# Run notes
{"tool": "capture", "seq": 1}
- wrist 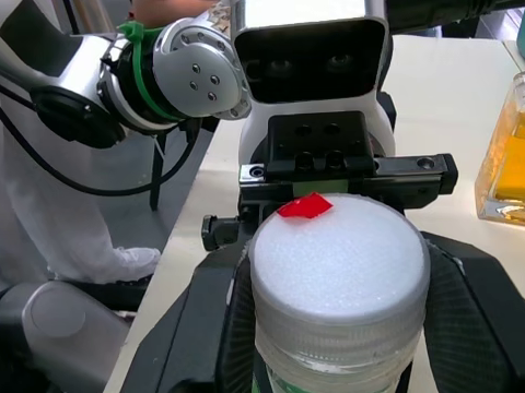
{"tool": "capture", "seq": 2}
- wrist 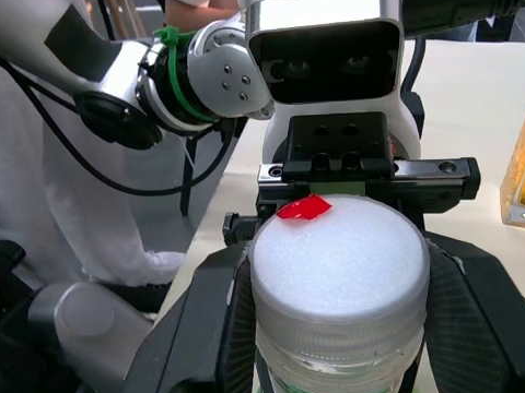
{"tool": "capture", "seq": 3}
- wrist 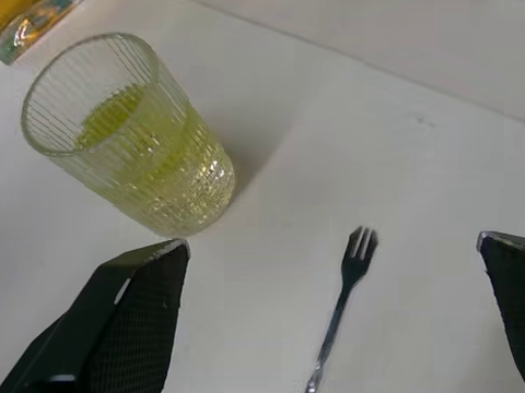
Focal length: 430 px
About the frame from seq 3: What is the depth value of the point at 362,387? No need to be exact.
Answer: ~198 millimetres
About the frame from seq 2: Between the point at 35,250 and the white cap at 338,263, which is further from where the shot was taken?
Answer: the point at 35,250
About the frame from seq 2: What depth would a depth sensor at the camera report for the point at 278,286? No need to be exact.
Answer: ~81 millimetres
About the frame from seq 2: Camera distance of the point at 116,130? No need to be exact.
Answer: ~327 millimetres
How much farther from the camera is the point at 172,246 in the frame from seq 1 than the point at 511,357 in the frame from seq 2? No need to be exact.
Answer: 302 millimetres
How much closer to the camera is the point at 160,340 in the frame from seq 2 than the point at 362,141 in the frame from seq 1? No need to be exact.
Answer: 76 millimetres
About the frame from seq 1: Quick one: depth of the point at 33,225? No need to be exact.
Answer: ~1005 millimetres
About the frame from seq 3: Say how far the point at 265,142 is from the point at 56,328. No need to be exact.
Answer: ~229 millimetres
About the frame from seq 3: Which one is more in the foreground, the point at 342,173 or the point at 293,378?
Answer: the point at 293,378
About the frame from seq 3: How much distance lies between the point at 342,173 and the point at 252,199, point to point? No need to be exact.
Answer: ~57 millimetres
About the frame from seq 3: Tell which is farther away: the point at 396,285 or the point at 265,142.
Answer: the point at 265,142
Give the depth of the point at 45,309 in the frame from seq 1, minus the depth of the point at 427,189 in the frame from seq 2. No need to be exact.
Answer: 304 millimetres
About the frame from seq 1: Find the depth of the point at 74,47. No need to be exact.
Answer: ~310 millimetres
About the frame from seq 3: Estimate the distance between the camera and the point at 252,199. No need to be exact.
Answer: ~267 millimetres
